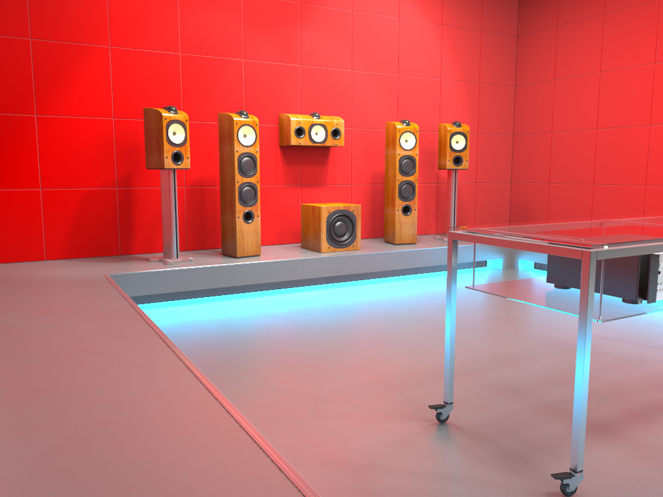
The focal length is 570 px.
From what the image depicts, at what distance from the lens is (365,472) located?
168cm

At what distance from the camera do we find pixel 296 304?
3.80 m

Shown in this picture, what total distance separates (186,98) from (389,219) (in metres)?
1.92

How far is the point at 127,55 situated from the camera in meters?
4.13

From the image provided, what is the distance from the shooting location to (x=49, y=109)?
394 centimetres

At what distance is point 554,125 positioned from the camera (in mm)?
5606

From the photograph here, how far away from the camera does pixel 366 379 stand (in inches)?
95.9

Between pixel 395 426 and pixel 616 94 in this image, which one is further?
pixel 616 94

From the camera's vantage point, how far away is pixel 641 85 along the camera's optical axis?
15.8 ft

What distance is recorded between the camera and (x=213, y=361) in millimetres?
2666

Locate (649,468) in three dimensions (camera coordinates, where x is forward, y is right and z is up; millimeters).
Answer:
(1709, 947, -654)

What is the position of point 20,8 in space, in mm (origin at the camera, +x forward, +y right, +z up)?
(3784, -2050, 1585)

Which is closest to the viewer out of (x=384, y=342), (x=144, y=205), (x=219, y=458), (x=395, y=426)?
(x=219, y=458)

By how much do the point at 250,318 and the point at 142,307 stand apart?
792 millimetres

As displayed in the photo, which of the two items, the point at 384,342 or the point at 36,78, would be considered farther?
the point at 36,78

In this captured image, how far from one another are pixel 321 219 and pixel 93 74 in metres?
1.92

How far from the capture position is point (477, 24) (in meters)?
5.66

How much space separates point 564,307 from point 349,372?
3.60 ft

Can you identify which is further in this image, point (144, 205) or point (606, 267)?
point (144, 205)

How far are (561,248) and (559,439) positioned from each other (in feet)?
2.41

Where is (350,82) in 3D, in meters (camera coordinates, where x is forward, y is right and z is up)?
(5.05, 0.17, 1.46)

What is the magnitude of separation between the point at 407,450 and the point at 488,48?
493 centimetres

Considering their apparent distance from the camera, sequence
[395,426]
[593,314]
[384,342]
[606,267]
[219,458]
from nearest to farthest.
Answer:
[219,458] → [593,314] → [606,267] → [395,426] → [384,342]
